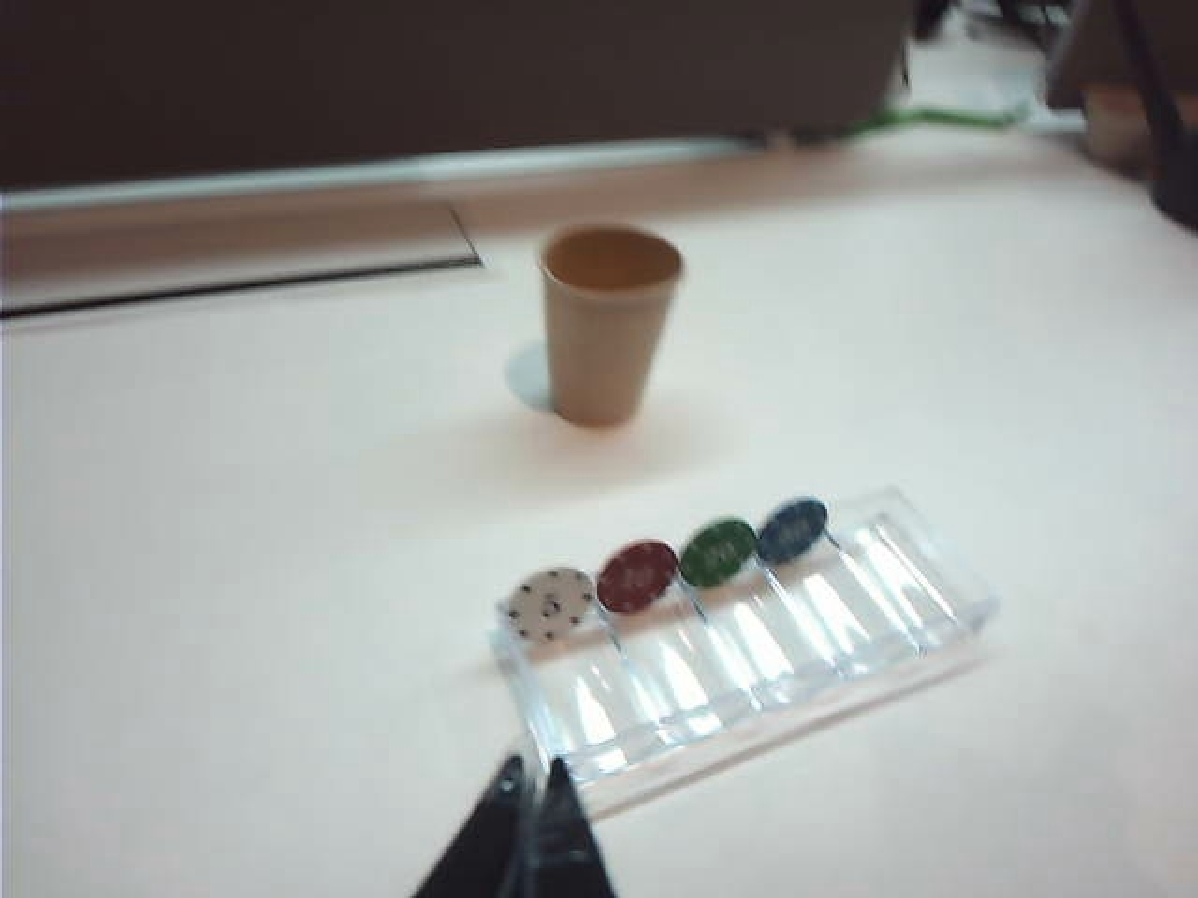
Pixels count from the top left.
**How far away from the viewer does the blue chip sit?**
about 39.1 cm

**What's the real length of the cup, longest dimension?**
about 10.7 cm

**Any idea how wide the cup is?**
about 6.1 cm

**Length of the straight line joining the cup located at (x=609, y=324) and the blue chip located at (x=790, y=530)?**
about 13.0 cm

